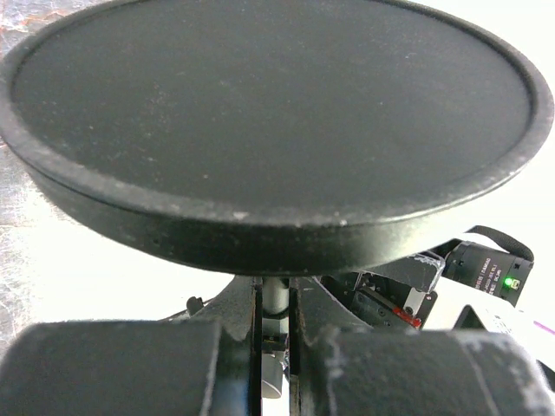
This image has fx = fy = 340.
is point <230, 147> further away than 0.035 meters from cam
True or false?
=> True.
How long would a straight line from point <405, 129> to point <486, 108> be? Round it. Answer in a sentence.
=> From point <405, 129> to point <486, 108> it is 0.03 meters.
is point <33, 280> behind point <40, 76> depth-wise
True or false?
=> True.
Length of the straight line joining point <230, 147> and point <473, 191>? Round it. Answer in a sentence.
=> Going straight from point <230, 147> to point <473, 191> covers 0.05 meters.
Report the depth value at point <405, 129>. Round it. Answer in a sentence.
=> The distance between the lens and point <405, 129> is 0.08 meters.
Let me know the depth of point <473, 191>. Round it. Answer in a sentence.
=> Seen from the camera, point <473, 191> lies at a depth of 0.07 meters.
